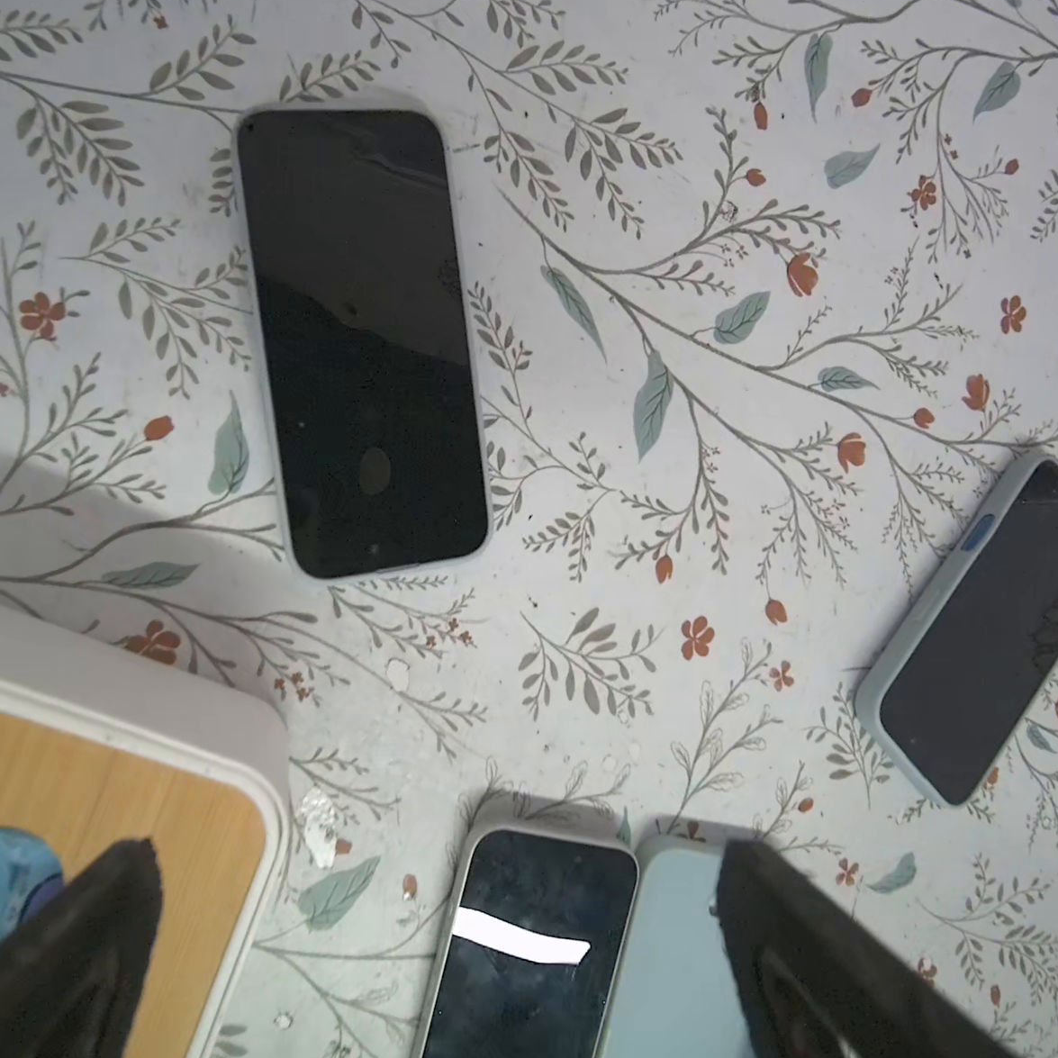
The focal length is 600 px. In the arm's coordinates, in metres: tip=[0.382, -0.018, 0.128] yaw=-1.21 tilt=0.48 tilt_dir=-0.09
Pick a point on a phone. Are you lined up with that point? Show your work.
Phone: pixel (355, 257)
Spot straight below the gripper: (372, 666)
Error right in the picture ≈ -0.005 m
Error up in the picture ≈ 0.130 m
Picture right, in the arm's axes = (cos(yaw), sin(yaw)) = (cos(-1.21), sin(-1.21)) = (0.353, -0.936)
Picture up, in the arm's axes = (-sin(yaw), cos(yaw)) = (0.936, 0.353)
Move = error right * picture right + error up * picture up = -0.005 * (0.353, -0.936) + 0.130 * (0.936, 0.353) = (0.120, 0.051) m
New position = tip + move = (0.382, -0.018) + (0.120, 0.051) = (0.502, 0.033) m
Length of the move = sqrt(0.120^2 + 0.051^2) = 0.130 m
Lined up (within 0.02 m)? 0.130 >= 0.02, so no
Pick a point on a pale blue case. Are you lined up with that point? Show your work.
Pale blue case: pixel (871, 693)
Spot straight below the gripper: (372, 666)
Error right in the picture ≈ 0.208 m
Error up in the picture ≈ -0.022 m
Picture right, in the arm's axes = (cos(yaw), sin(yaw)) = (cos(-1.21), sin(-1.21)) = (0.353, -0.936)
Picture up, in the arm's axes = (-sin(yaw), cos(yaw)) = (0.936, 0.353)
Move = error right * picture right + error up * picture up = 0.208 * (0.353, -0.936) + (-0.022) * (0.936, 0.353) = (0.053, -0.202) m
New position = tip + move = (0.382, -0.018) + (0.053, -0.202) = (0.435, -0.220) m
Length of the move = sqrt(0.053^2 + (-0.202)^2) = 0.209 m
Lined up (within 0.02 m)? 0.209 >= 0.02, so no
